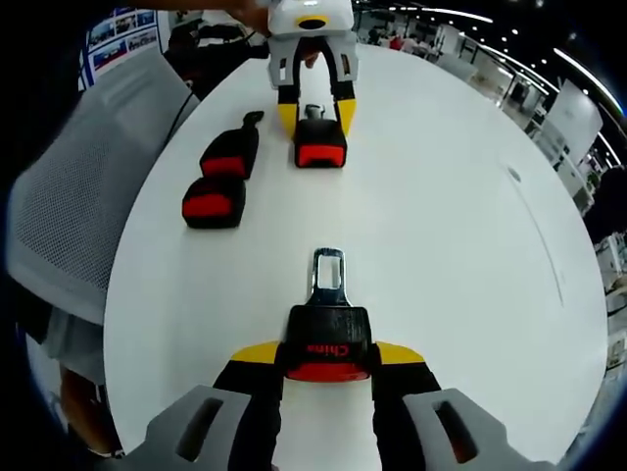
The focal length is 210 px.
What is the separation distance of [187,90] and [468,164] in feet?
1.804

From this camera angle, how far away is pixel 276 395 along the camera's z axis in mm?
66

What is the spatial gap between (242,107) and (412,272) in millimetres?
354

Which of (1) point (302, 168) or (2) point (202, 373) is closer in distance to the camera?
(2) point (202, 373)

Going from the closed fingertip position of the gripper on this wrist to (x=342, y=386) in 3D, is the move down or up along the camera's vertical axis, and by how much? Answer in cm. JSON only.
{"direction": "down", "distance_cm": 3.6}

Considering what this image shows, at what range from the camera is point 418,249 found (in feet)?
0.556

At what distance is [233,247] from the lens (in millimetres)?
161

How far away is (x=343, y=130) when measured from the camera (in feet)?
0.695

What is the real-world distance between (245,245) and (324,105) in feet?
0.880

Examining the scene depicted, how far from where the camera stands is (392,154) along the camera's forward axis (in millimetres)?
232

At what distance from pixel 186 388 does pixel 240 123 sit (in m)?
0.325

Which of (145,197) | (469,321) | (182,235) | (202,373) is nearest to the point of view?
(202,373)

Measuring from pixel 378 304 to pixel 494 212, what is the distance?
0.706 feet

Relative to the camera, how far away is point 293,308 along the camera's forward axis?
0.123 meters

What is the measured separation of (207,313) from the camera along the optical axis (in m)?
0.134

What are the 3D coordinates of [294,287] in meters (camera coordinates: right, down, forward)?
(-0.019, 0.032, 0.149)

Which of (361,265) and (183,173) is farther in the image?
(183,173)

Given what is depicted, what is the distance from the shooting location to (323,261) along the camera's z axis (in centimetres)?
15.9

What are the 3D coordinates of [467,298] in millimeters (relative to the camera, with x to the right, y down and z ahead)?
(134, 51, 149)

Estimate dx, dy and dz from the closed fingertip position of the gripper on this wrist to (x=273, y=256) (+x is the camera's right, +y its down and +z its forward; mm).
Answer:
(-40, -51, 34)

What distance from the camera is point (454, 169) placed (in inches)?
9.20

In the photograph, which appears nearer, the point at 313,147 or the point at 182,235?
the point at 182,235

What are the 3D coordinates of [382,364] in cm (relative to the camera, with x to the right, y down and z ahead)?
(2.8, 5.4, 7.8)

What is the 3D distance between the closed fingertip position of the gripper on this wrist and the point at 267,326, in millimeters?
42

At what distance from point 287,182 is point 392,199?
105mm

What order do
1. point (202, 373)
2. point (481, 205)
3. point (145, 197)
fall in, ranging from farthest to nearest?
point (481, 205) > point (145, 197) > point (202, 373)

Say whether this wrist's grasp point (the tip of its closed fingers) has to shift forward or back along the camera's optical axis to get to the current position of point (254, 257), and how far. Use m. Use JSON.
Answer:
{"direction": "forward", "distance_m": 0.033}
